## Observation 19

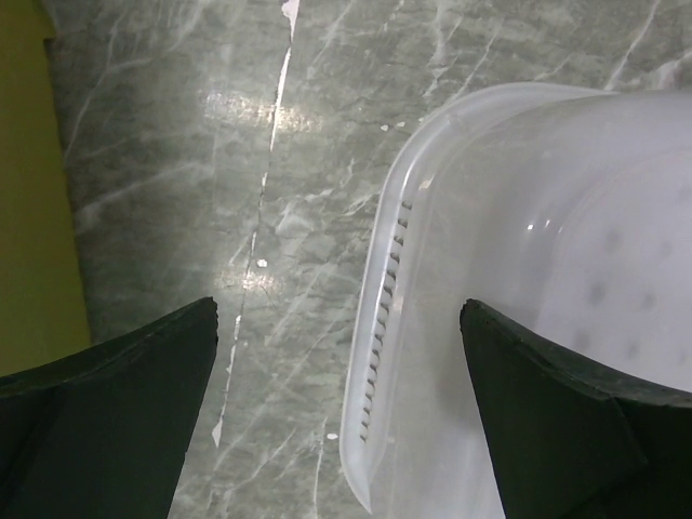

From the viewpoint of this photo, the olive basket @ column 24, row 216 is 218 mm away.
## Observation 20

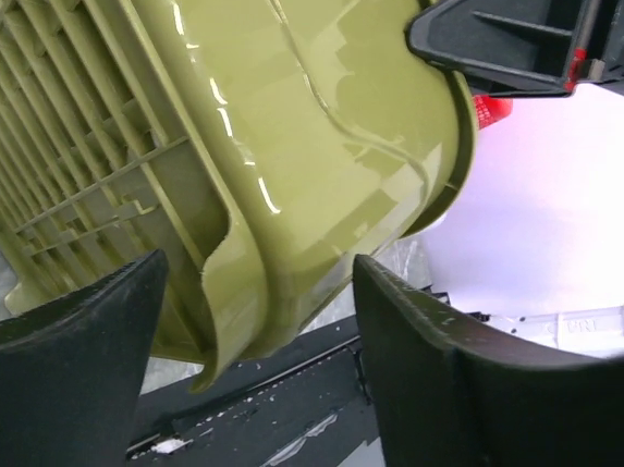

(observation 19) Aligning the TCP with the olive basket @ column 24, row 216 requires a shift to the left.
